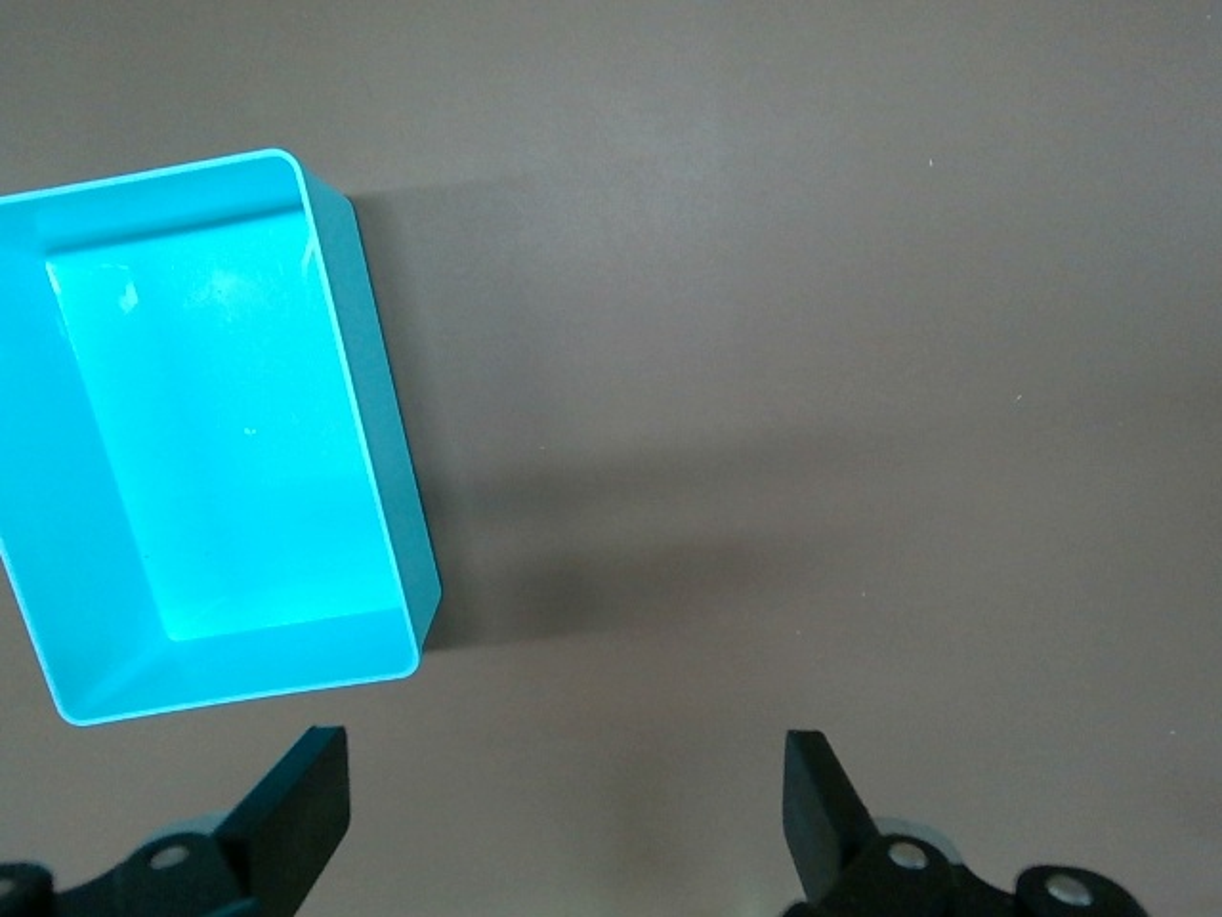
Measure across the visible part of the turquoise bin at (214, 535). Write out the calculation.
Physical size ~ 31.9 cm
Edge pixels: (148, 173), (242, 697)
Apparent size = sqrt((242 - 148)**2 + (697 - 173)**2) = 532 px
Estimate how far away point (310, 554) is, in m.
0.555
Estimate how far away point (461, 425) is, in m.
0.534
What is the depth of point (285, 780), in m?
0.127
